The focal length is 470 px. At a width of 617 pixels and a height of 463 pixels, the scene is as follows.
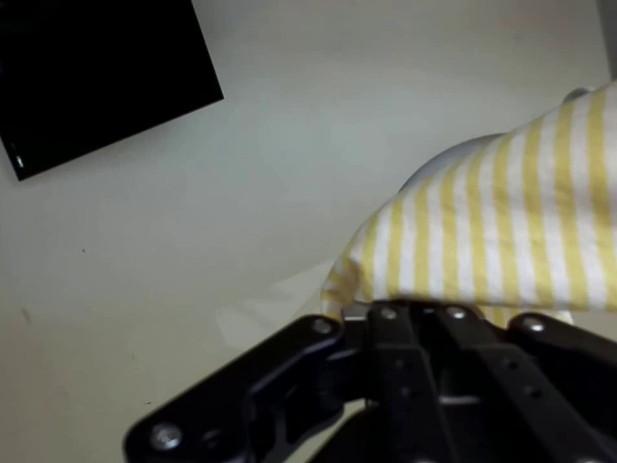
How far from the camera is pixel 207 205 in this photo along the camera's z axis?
4.892 ft

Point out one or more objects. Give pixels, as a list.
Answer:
- striped towel (528, 218)

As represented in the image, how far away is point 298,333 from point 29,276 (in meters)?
1.72

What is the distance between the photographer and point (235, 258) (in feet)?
5.02

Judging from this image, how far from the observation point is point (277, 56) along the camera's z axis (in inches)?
54.80

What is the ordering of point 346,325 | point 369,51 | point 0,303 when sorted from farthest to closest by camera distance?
point 0,303, point 369,51, point 346,325

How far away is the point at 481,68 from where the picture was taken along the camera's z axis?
55.14 inches

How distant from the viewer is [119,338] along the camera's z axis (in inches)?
63.03

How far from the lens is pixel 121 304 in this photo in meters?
1.57

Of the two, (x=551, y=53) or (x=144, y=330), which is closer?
(x=551, y=53)

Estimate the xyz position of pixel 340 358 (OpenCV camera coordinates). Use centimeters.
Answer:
(0.8, 3.2, 11.9)

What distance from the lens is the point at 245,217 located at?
58.98 inches

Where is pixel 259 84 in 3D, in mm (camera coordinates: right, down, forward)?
(-144, -438, 1408)

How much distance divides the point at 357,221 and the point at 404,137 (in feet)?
0.97

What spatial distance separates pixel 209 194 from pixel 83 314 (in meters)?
0.60

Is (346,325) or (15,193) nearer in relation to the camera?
(346,325)

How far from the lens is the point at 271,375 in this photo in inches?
4.03

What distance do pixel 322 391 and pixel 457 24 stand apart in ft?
4.85
